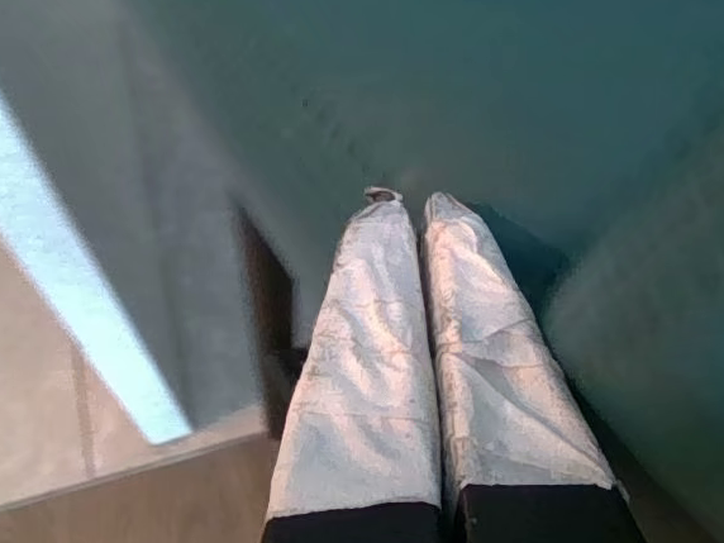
In this image, the depth of the surface at (56, 127) is roughly 0.51 m.
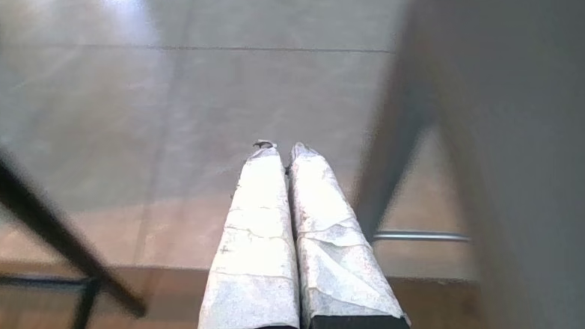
In this image, the depth of the surface at (200, 7) is roughly 1.31 m.
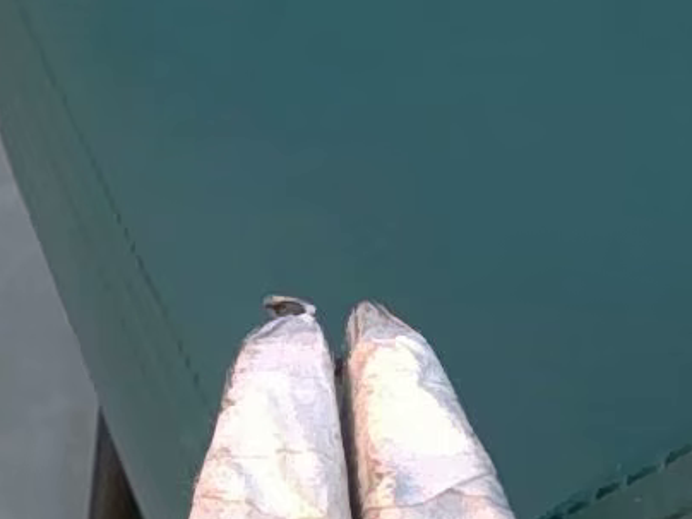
In this image, the depth of the surface at (437, 225) is roughly 0.27 m.
